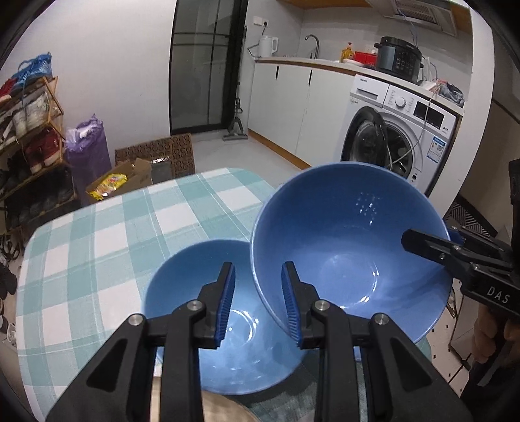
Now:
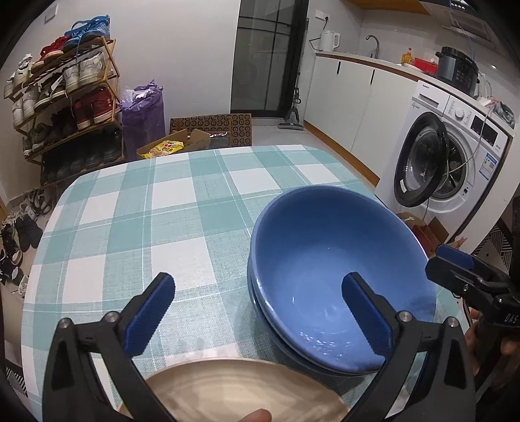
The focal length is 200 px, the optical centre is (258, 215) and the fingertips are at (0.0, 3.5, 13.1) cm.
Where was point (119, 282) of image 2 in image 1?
[80, 323]
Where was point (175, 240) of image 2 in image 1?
[114, 284]
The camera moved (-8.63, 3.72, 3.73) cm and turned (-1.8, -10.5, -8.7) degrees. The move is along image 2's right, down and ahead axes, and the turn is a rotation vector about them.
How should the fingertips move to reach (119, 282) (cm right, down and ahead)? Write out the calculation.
In image 1: (80, 323)
Lens distortion: too large to triangulate
Depth ~ 19.4 cm
Right of the camera ~ -17.3 cm
Down from the camera ~ 8.3 cm
From the fingertips = (right, down, depth) - fingertips = (-17.3, 8.3, 19.4) - (0.0, 3.5, 13.1) = (-17.3, 4.8, 6.3) cm
Between the fingers? no
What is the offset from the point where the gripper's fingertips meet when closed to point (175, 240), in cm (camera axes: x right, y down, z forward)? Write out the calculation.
In image 1: (114, 284)
Lens distortion: too large to triangulate
Depth ~ 25.5 cm
Right of the camera ~ -11.3 cm
Down from the camera ~ 3.4 cm
From the fingertips = (right, down, depth) - fingertips = (-11.3, 3.4, 25.5) - (0.0, 3.5, 13.1) = (-11.3, -0.1, 12.4) cm
Between the fingers? no
